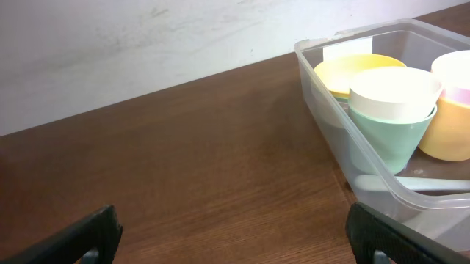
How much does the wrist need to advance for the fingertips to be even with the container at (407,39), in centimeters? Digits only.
32.9

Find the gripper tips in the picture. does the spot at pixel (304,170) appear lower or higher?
higher

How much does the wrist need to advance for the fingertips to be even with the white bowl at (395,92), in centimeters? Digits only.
14.9

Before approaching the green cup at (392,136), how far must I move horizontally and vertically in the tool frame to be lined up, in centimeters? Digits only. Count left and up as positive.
[-15.0, -3.1]

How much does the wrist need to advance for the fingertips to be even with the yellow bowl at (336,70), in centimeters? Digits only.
28.7

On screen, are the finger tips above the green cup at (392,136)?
no

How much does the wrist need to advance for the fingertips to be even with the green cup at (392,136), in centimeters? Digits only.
13.1

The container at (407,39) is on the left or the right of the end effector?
right

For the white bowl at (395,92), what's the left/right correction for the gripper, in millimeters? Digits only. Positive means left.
-152

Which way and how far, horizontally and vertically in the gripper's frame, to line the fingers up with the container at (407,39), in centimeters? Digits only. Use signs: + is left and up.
[-27.0, 4.0]

